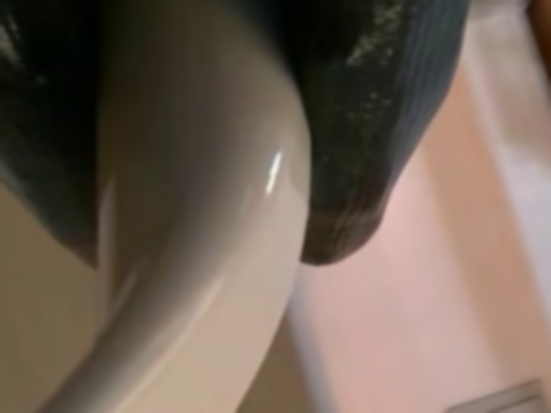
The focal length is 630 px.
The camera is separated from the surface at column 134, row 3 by 63 mm.
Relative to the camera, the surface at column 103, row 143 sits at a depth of 62 mm.
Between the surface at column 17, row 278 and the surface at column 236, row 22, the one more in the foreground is the surface at column 236, row 22.
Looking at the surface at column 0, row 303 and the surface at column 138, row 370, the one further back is the surface at column 0, row 303.
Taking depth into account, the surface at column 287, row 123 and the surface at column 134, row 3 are 19 mm apart.
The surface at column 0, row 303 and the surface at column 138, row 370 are 698 mm apart.
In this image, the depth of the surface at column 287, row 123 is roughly 59 mm.
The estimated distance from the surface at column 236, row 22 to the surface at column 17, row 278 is 708 mm.
